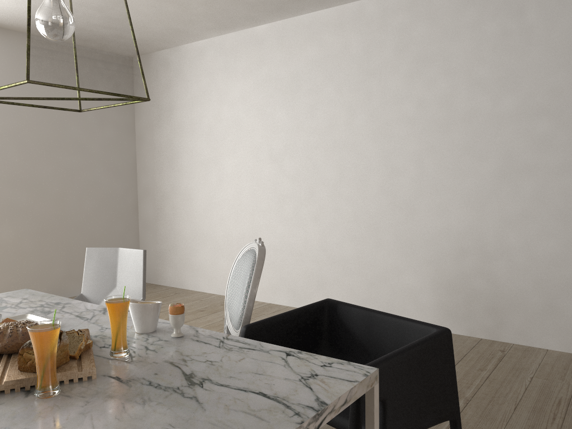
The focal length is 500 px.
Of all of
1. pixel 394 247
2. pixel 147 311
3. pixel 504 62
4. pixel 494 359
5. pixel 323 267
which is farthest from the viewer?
pixel 323 267

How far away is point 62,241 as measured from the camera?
461 centimetres

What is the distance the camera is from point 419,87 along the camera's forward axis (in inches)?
135

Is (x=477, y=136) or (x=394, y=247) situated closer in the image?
(x=477, y=136)

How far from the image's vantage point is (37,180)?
4.41 m

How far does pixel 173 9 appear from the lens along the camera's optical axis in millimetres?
3754

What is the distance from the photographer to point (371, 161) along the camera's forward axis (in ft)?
12.0

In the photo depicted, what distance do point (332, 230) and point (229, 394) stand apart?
2832mm

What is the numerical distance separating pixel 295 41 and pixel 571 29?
1959 mm

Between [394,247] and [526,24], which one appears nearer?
[526,24]

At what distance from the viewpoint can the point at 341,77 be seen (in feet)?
12.4

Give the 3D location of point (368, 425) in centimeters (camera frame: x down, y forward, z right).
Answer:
(54, 126, 21)

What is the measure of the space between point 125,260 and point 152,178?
2.79 m

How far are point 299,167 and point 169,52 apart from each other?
1915mm

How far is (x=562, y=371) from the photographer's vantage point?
2696mm

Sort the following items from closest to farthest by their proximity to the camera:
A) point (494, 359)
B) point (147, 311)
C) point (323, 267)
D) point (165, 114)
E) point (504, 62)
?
point (147, 311) → point (494, 359) → point (504, 62) → point (323, 267) → point (165, 114)

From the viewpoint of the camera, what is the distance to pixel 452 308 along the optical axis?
3380 mm

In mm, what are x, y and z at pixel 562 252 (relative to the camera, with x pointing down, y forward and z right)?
(226, 2970, 1656)

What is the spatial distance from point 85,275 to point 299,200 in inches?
77.2

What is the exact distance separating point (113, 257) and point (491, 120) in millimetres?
2419

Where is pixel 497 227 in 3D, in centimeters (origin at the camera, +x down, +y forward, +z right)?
(8, 318, 136)

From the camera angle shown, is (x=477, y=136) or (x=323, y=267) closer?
(x=477, y=136)

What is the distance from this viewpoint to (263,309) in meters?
4.12
